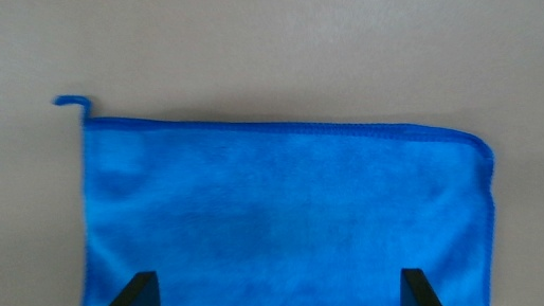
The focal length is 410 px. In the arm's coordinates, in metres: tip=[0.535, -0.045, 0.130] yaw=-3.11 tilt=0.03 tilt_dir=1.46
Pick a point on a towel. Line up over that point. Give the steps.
Towel: at (284, 218)
Where the gripper would land: (291, 187)
Error right in the image: about -0.006 m
Error up in the image: about -0.023 m
Image right, in the arm's axes = (cos(yaw), sin(yaw)) = (cos(-3.11), sin(-3.11)) = (-1.000, -0.032)
Image up, in the arm's axes = (-sin(yaw), cos(yaw)) = (0.032, -1.000)
Move = error right * image right + error up * image up = -0.006 * (-1.000, -0.032) + (-0.023) * (0.032, -1.000) = (0.005, 0.023) m
Target = tip + move = (0.535, -0.045) + (0.005, 0.023) = (0.540, -0.022) m
Distance to move = sqrt(0.005^2 + 0.023^2) = 0.024 m
Lined up before the move (within 0.02 m)? 0.024 >= 0.02, so no
